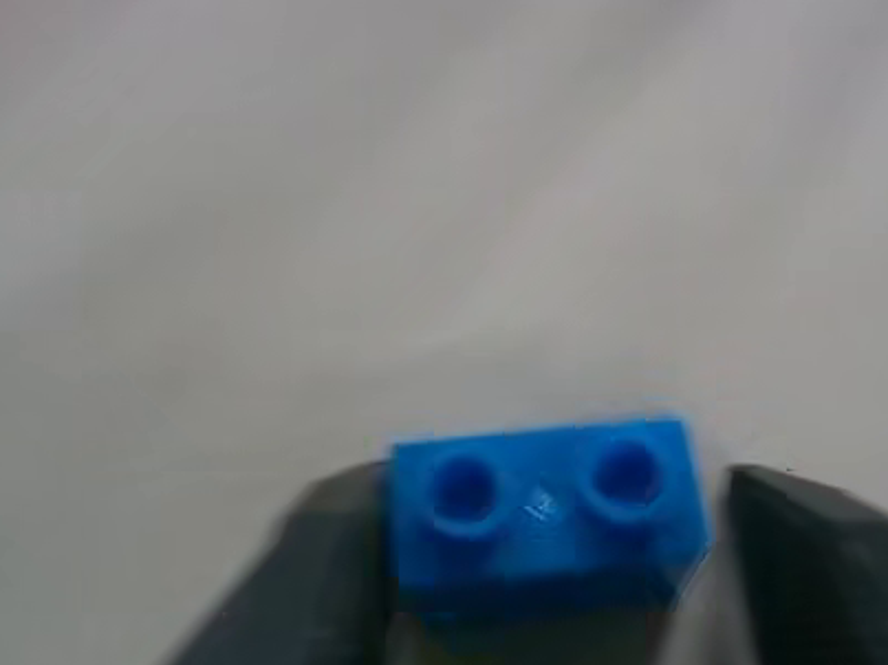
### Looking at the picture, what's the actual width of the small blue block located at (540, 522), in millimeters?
Roughly 21 millimeters.

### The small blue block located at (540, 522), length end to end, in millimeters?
Roughly 32 millimeters.

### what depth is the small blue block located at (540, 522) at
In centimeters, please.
Roughly 9.0 centimeters.

